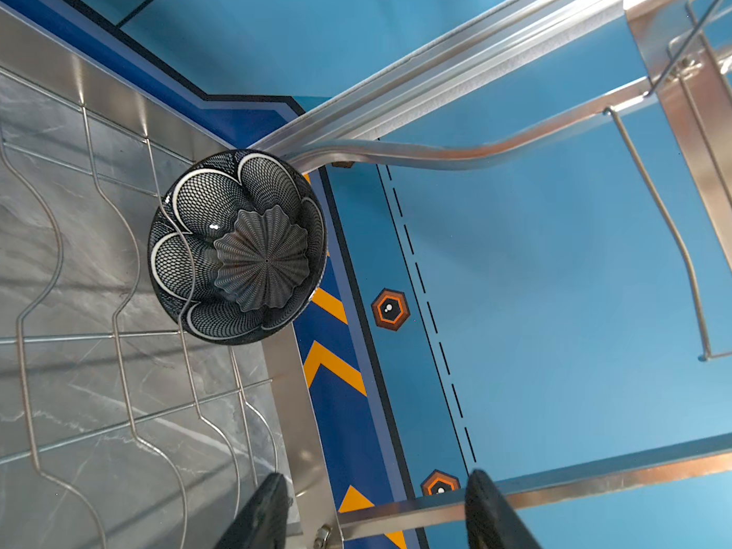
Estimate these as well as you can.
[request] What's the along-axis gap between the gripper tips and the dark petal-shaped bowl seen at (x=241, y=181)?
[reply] ~7.2 inches.
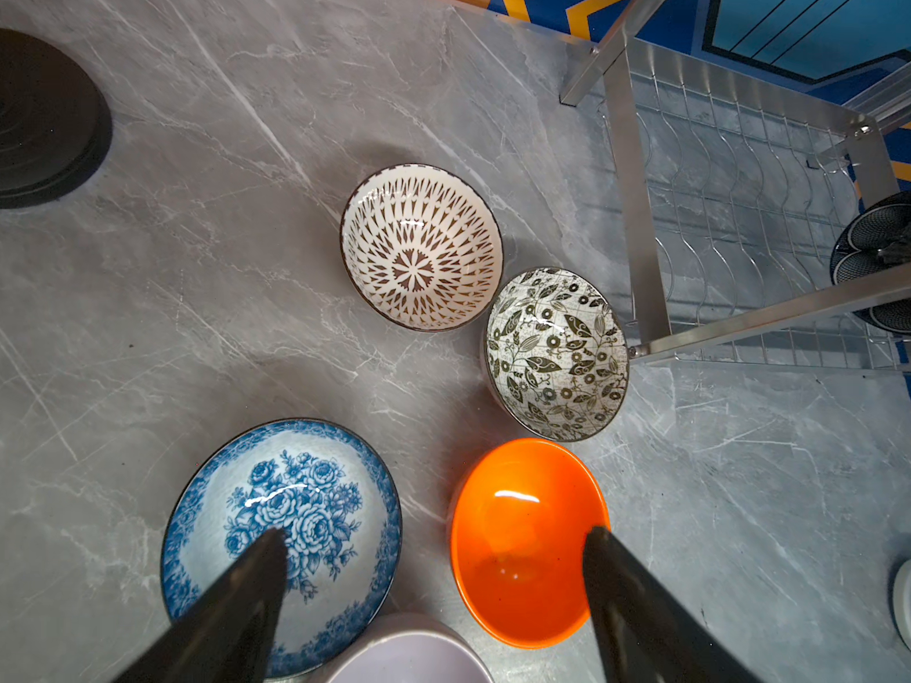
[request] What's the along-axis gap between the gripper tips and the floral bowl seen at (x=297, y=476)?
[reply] ~4.8 inches.
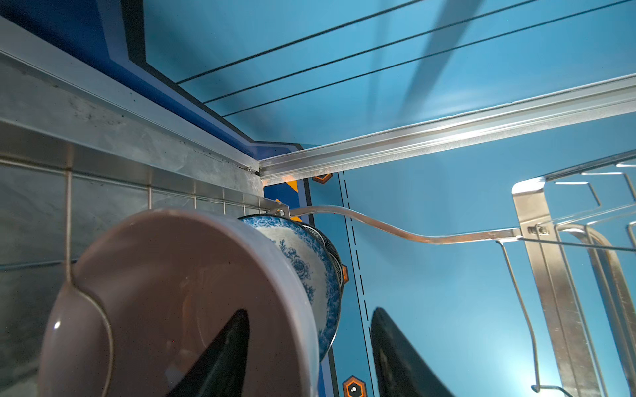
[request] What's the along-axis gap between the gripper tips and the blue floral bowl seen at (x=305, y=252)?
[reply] ~3.6 inches.
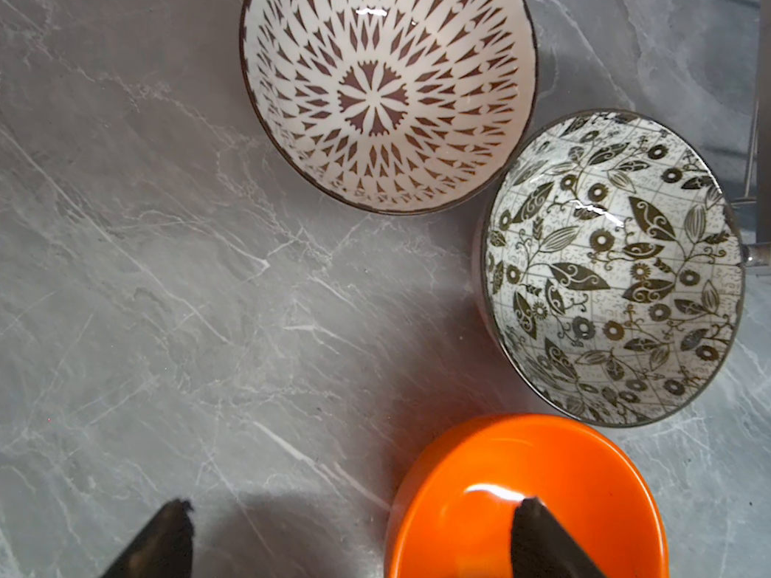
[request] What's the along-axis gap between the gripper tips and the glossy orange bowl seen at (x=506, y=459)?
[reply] ~3.3 inches.
